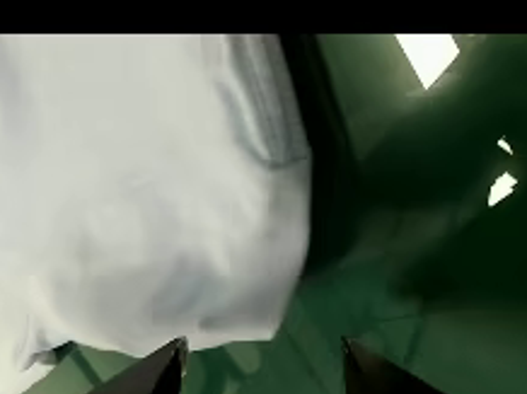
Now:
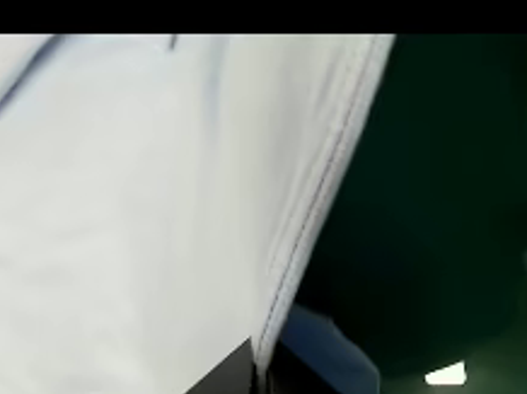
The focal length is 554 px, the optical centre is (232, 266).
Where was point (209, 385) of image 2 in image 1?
on the gripper
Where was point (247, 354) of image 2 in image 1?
on the gripper
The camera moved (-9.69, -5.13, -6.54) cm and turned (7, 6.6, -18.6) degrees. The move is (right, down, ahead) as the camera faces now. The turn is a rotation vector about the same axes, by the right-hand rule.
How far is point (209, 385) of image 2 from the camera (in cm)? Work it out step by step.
In image 1: it moves with the camera, so can't triangulate
Depth by eye ≈ 12.8 cm
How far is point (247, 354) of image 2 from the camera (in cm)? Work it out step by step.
In image 1: it moves with the camera, so can't triangulate
Depth by eye ≈ 15.0 cm
